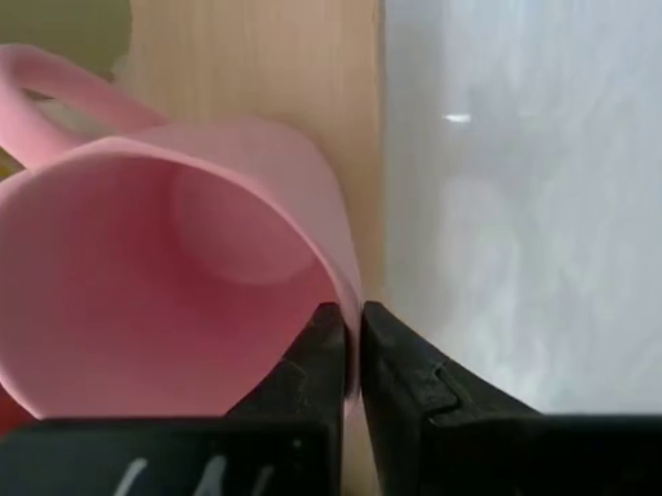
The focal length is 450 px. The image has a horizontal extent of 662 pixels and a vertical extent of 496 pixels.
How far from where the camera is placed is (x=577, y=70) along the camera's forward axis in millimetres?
274

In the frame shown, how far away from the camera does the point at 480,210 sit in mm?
312

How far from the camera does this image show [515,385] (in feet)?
1.107

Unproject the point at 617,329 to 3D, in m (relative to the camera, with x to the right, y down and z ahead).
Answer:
(0.192, 0.055, 0.306)

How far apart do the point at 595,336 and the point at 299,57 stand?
273mm

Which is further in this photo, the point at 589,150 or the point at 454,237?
the point at 454,237

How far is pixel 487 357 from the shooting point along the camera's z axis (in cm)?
33.8

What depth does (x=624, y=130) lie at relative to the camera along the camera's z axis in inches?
10.84

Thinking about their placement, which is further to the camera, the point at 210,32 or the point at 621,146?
the point at 621,146

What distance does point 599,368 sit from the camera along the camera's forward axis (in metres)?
0.316

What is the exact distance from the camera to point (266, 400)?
0.062m

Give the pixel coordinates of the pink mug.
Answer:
(163,262)

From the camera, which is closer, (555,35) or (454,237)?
(555,35)

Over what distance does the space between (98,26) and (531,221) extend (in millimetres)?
272

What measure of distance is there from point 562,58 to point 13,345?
12.17 inches

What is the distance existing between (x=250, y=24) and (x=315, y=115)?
4.4cm

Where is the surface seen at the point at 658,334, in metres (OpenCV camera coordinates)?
(0.214, 0.057, 0.299)

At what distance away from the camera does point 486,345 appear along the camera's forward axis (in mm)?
336
